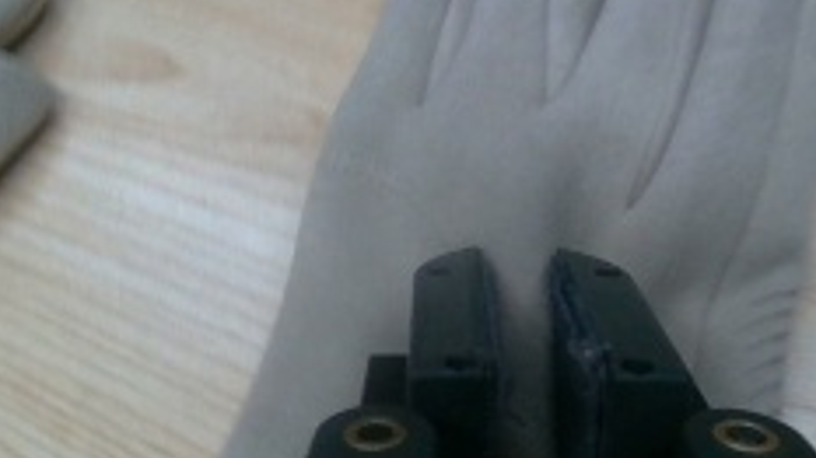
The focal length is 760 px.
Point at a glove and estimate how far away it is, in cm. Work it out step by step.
Position in the image: (586, 106)
Endpoints: (315, 168), (789, 328)
Span in pixels = sqrt((789 - 315)^2 + (328 - 168)^2) = 500 px
Actual span ≈ 7.5 cm
Depth = focal length * actual span / span in pixels = 760 * 7.5 / 500 = 11.4 cm
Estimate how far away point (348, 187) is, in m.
0.114
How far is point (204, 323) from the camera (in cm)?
12.2
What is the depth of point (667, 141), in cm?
10.8
